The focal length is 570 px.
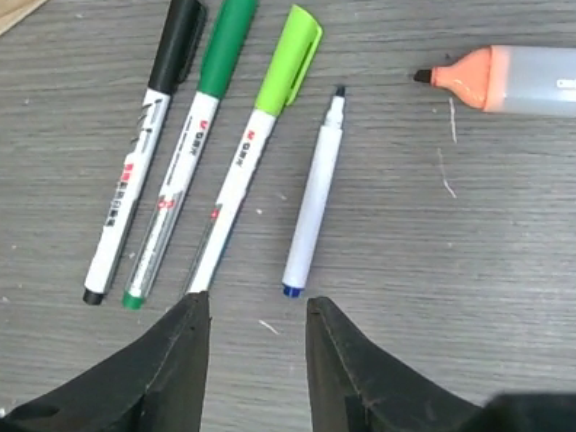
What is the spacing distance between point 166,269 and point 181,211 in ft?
0.090

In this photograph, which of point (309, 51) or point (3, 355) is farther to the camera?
point (3, 355)

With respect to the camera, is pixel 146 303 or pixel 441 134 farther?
pixel 146 303

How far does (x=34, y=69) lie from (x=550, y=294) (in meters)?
0.240

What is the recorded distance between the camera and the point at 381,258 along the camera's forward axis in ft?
0.776

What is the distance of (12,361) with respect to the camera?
0.902 ft

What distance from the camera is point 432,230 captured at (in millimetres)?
232

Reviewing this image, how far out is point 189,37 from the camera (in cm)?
23.3

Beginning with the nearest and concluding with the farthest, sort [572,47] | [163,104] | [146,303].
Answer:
[572,47] < [163,104] < [146,303]

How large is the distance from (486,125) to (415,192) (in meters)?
0.037

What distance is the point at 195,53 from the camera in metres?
0.239

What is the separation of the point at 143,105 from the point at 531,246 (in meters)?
0.166

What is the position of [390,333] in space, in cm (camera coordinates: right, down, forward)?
(4.3, 4.9, 24.0)

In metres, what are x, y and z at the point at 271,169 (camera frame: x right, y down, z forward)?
(-0.007, -0.019, 0.240)

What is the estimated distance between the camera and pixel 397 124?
0.229 m

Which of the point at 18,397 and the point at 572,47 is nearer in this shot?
the point at 572,47

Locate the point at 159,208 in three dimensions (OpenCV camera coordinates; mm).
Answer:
(-55, -3, 241)

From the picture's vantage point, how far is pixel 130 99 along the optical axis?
0.813ft

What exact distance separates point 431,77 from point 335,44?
0.134 ft

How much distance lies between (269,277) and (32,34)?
15.1 cm

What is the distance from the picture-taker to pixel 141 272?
0.247 meters

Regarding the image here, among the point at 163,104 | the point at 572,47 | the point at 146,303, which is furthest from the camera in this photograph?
the point at 146,303

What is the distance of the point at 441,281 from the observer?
23.3 cm
